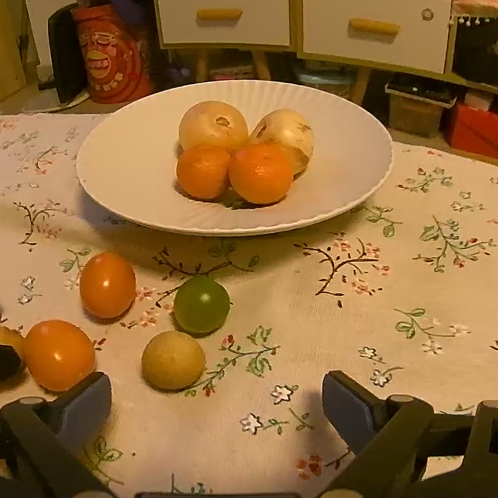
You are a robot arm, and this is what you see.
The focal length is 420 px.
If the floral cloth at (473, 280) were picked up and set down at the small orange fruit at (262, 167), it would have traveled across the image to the left.
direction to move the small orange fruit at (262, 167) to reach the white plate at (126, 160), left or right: left
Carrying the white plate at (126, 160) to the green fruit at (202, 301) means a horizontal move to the right in the frame.
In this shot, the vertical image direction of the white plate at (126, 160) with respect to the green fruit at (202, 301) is up.
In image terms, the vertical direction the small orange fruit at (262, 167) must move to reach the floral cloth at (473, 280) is down.
